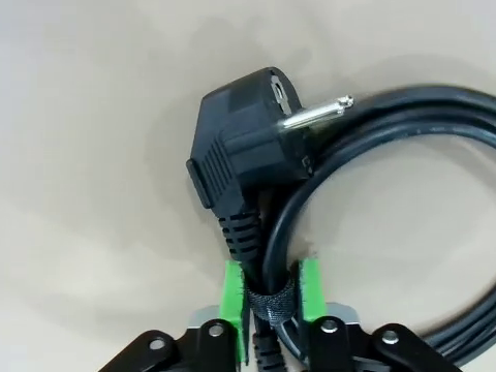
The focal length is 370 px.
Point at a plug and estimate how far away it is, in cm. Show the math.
Location: (250, 145)
Edges: (197, 121), (297, 180)
Span in the image = √((297 − 197)² + (180 − 121)²) = 116 px
Physical span ≈ 3.6 cm
Depth = focal length × physical span / span in the image = 370 × 3.6 / 116 = 11.5 cm
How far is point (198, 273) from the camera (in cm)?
15.4
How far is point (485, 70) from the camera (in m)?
0.128
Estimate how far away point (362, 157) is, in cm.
14.0
